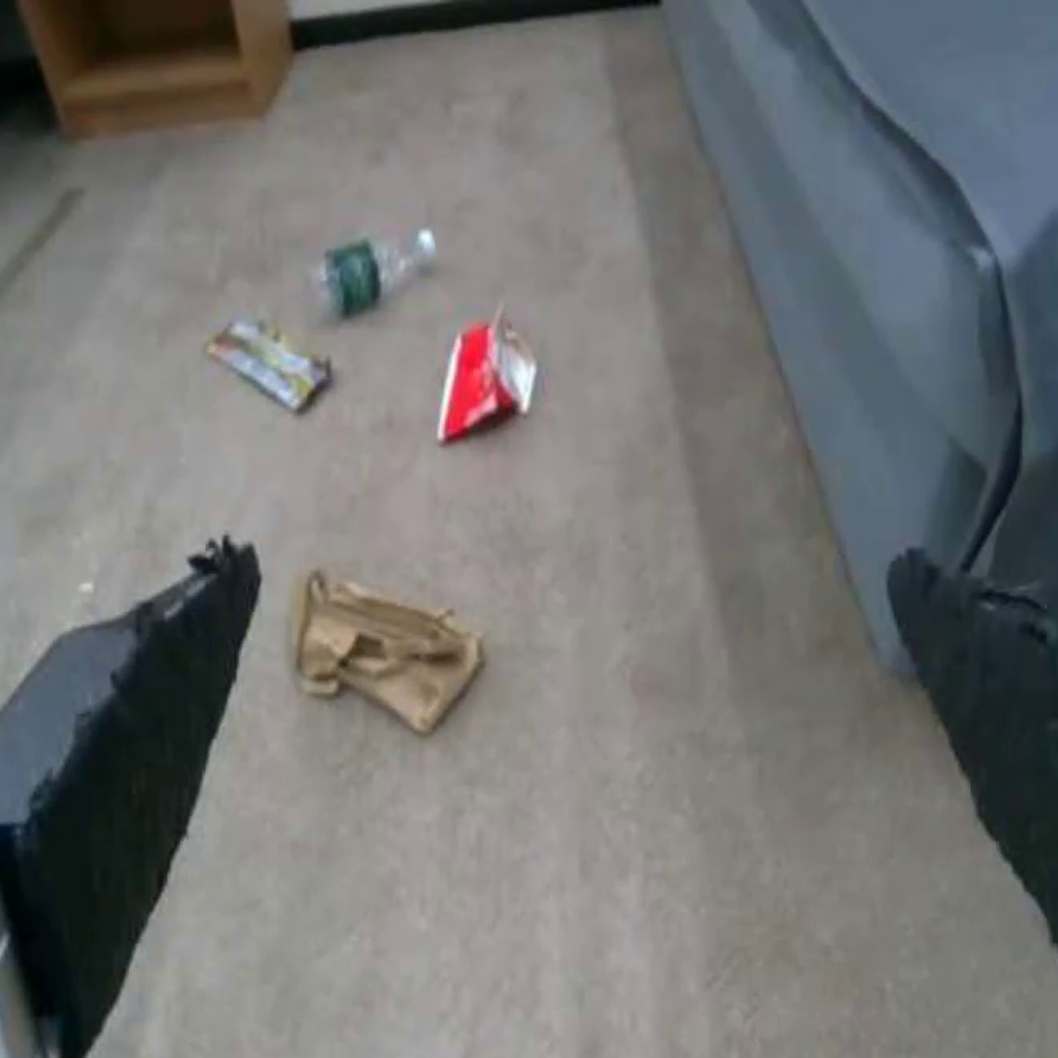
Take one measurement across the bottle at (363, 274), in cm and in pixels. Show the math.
True span ≈ 17.0 cm
Endpoints: (318, 292), (436, 245)
Span in the image = √((436 − 318)² + (292 − 245)²) = 127 px
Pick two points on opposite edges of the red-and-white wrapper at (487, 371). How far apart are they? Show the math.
True span ≈ 10.9 cm
Endpoints: (443, 388), (532, 354)
Span in the image = √((532 − 443)² + (388 − 354)²) = 95 px
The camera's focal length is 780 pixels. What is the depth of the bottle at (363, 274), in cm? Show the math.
Distance from the camera = focal length × true span / span in the image = 780 × 17.0 / 127 = 104.4 cm
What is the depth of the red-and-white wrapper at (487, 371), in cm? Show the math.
Distance from the camera = focal length × true span / span in the image = 780 × 10.9 / 95 = 89.5 cm
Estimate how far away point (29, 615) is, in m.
0.74
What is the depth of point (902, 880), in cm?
52.0
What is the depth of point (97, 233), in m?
1.25
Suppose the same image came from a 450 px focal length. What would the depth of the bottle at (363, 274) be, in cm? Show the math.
Distance from the camera = focal length × true span / span in the image = 450 × 17.0 / 127 = 60.2 cm
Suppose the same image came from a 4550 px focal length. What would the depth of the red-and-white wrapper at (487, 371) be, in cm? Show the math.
Distance from the camera = focal length × true span / span in the image = 4550 × 10.9 / 95 = 522.1 cm
